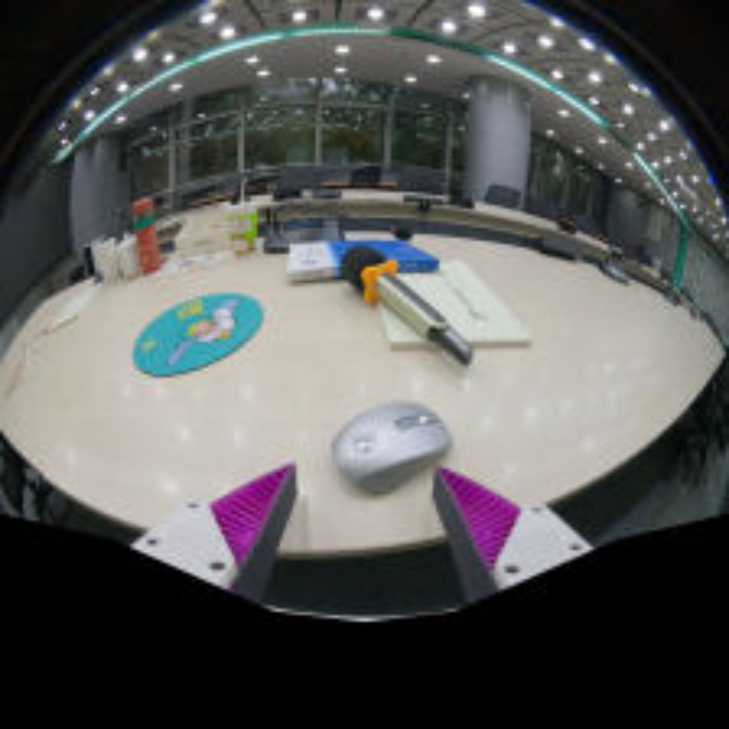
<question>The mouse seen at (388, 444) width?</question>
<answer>0.063 m</answer>
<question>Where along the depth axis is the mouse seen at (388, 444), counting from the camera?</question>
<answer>0.200 m</answer>
